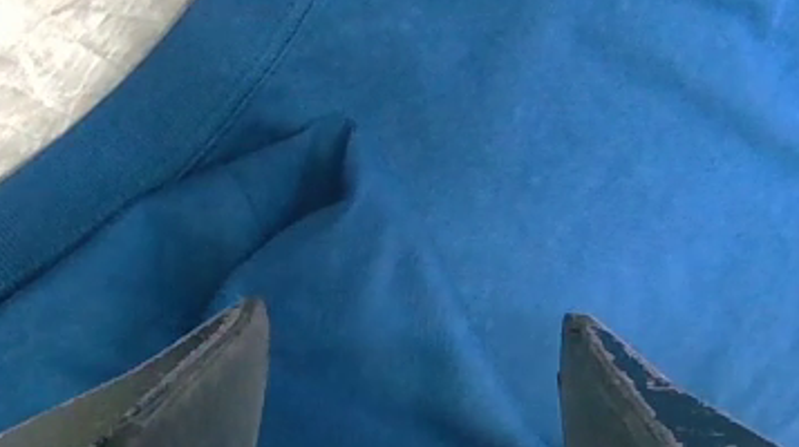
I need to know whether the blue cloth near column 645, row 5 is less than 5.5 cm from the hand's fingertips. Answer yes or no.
No

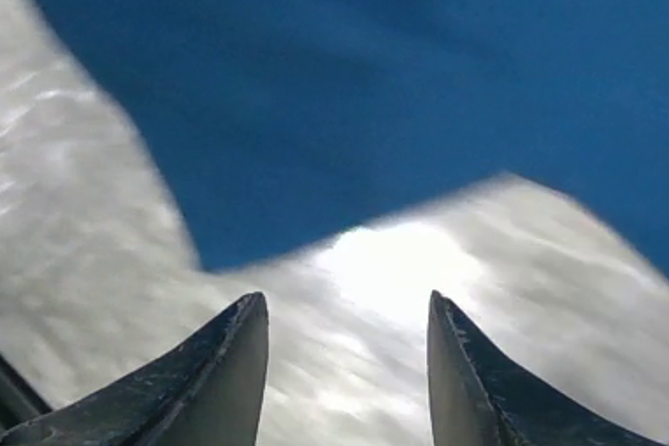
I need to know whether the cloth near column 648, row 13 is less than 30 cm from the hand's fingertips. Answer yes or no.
Yes

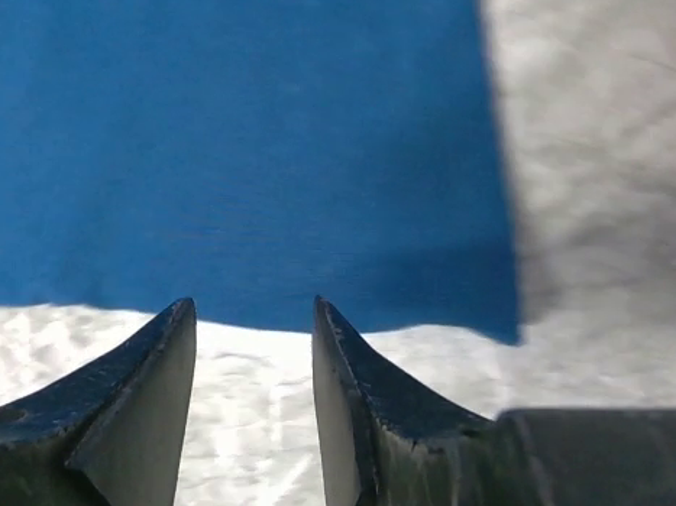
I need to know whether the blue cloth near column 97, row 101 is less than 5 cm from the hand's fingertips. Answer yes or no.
No

